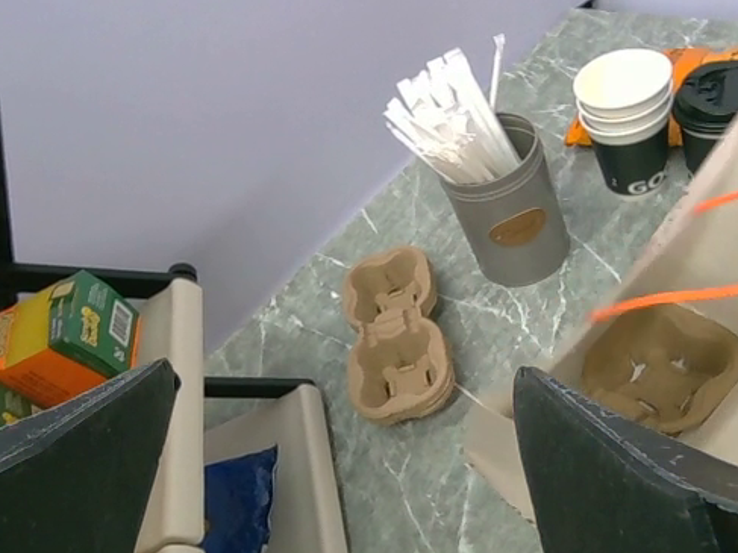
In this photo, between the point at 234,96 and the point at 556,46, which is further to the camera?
the point at 556,46

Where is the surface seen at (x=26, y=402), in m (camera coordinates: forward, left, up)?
(0.448, 0.264, -0.097)

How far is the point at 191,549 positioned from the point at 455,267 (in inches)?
17.92

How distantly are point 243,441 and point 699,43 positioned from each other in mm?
753

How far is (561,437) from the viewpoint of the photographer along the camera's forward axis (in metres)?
0.111

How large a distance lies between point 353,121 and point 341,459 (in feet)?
1.452

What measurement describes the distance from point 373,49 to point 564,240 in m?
0.352

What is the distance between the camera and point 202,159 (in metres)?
0.705

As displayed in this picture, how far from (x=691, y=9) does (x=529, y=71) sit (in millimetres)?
237

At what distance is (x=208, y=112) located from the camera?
68.6 centimetres

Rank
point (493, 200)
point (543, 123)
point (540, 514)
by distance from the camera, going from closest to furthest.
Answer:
point (540, 514) < point (493, 200) < point (543, 123)

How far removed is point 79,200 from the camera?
25.31 inches

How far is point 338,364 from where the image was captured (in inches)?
27.42

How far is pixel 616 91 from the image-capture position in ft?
1.892

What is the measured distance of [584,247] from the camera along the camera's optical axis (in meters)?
0.649

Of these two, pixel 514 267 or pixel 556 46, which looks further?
pixel 556 46

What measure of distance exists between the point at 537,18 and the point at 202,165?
563mm

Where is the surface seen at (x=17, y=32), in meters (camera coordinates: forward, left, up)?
(0.552, 0.325, 0.225)

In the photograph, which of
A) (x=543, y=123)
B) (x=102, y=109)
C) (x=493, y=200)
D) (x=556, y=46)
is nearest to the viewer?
(x=493, y=200)

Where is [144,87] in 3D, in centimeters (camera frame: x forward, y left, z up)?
(63.6, 23.8, 20.1)

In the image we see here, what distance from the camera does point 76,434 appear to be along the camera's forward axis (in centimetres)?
9.9

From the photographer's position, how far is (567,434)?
10.9cm

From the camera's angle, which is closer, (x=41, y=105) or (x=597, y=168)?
(x=41, y=105)
